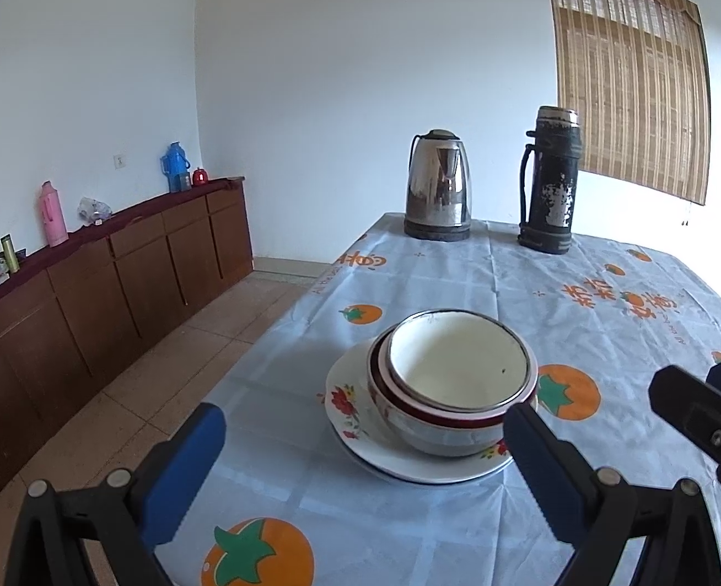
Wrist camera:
Prompt: What depth does the camera see the steel kettle at pixel <439, 186> at (m)?
Response: 0.70

Prompt: How far from pixel <279, 159> is the white enamel bowl at pixel <458, 368> (m)?
Response: 2.30

Prompt: Determine whether the red-rimmed bowl at pixel <444, 423> is positioned at a distance of less than 0.15 m from the camera. Yes or no?
Response: No.

Prompt: I need to know if the white enamel bowl at pixel <458, 368> is closer than 0.5 m to the camera. Yes or no?
Response: Yes.

Prompt: Give me the direct distance from the red-rimmed bowl at pixel <444, 423> to the flowered plate at pixel <350, 412>. Give it in m.
Response: 0.09

Prompt: Guess how far pixel <171, 193> is from the lens. Give it in m.
Response: 2.10

Prompt: What depth would a depth sensor at the camera report for the worn black thermos at pixel <549, 181> (m)?
Response: 0.61

Prompt: Report the depth value at pixel <103, 280>. Give it in m.
Response: 1.39

